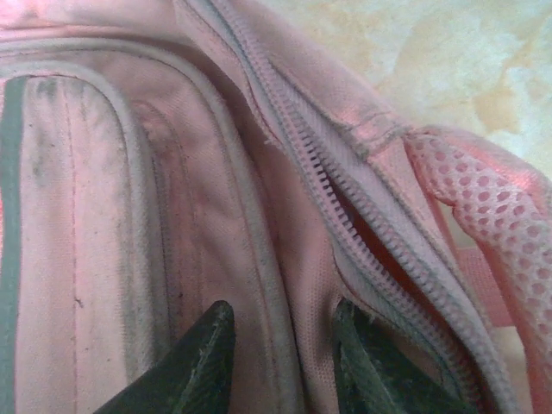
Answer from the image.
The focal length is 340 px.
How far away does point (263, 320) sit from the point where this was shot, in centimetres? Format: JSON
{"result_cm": 9}
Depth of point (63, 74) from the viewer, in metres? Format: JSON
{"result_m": 0.12}
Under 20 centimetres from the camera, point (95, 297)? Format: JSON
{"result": true}
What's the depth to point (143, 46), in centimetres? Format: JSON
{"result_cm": 12}
